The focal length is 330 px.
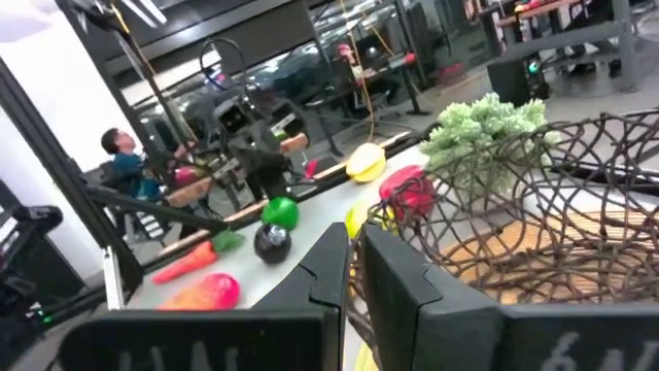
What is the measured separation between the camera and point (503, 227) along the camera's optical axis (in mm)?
340

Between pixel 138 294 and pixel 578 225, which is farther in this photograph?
pixel 138 294

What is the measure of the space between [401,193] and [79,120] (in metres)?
4.103

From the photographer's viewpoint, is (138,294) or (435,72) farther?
(435,72)

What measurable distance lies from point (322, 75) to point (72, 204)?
4.325m

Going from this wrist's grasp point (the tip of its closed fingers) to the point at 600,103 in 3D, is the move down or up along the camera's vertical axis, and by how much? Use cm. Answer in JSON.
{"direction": "up", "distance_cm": 62.9}

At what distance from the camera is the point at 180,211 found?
28.10 inches

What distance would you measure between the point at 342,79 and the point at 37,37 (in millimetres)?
3345

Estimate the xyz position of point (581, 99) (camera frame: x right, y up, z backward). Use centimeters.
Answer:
(214.8, 70.2, -280.8)

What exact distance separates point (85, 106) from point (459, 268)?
4.157 m

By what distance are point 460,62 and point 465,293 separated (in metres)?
5.169

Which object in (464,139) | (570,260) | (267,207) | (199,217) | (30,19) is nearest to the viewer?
(570,260)

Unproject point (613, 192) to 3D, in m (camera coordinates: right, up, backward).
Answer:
(0.262, -0.009, -0.304)

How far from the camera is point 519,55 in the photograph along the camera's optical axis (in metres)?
3.143

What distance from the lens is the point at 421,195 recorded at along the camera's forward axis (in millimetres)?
352

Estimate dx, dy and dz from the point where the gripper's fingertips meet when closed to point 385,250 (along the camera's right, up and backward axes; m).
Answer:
(0.004, 0.001, 0.024)

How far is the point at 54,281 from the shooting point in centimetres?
324.4

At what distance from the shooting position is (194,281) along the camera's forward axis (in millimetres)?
609

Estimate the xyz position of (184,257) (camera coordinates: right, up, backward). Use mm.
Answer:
(-293, -153, -686)

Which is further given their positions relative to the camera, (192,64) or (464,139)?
(192,64)

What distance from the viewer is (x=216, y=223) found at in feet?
2.382

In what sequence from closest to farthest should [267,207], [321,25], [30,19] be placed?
1. [267,207]
2. [30,19]
3. [321,25]

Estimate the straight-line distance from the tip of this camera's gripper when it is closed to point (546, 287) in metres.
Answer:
0.259

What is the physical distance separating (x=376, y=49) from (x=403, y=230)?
465.9cm

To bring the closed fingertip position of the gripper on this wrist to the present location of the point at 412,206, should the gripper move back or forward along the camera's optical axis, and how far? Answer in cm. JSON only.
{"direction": "forward", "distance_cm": 22.4}

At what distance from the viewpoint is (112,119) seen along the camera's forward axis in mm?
3476

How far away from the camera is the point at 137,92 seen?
4059 millimetres
